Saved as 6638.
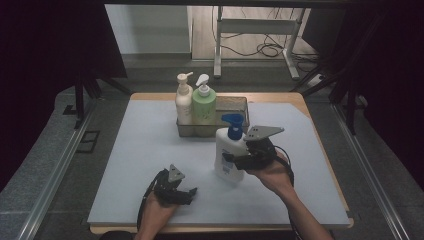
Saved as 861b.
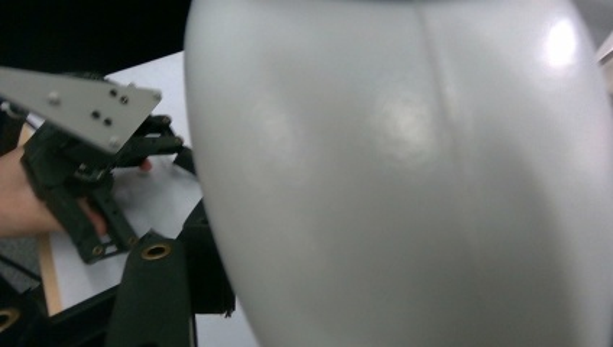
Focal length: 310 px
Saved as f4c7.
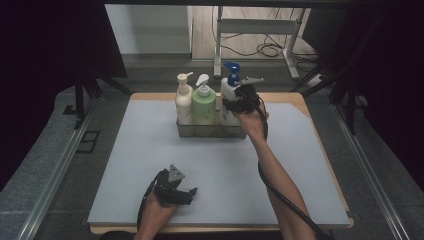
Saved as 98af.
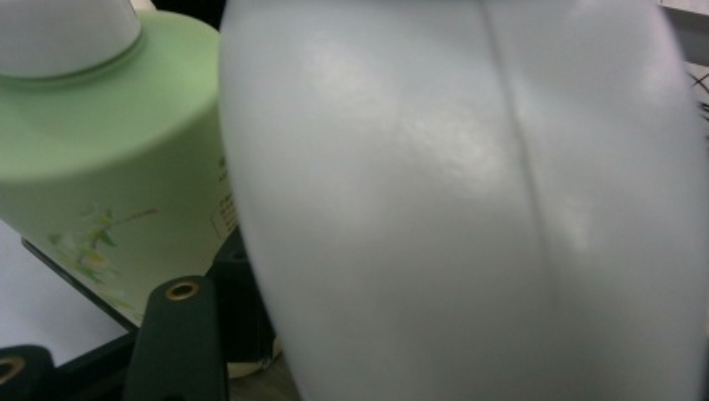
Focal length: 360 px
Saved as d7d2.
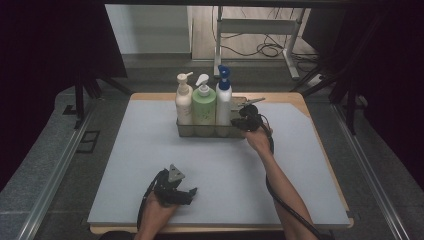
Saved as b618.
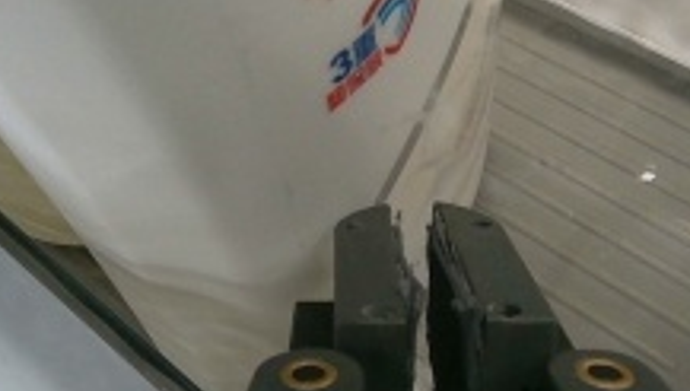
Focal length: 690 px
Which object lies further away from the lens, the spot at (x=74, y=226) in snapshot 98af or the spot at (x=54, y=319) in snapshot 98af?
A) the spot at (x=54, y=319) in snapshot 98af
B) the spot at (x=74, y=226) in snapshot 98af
A
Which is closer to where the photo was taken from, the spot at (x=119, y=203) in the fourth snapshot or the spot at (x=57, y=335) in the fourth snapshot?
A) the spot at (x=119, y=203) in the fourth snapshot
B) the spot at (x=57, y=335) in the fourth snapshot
A
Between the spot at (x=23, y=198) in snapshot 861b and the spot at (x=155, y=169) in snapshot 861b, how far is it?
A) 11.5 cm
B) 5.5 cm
A
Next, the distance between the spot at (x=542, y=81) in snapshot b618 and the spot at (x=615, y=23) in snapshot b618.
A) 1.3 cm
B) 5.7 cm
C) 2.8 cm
C
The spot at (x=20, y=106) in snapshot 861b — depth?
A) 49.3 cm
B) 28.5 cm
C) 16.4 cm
C
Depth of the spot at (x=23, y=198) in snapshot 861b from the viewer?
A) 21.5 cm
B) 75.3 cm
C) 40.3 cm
A
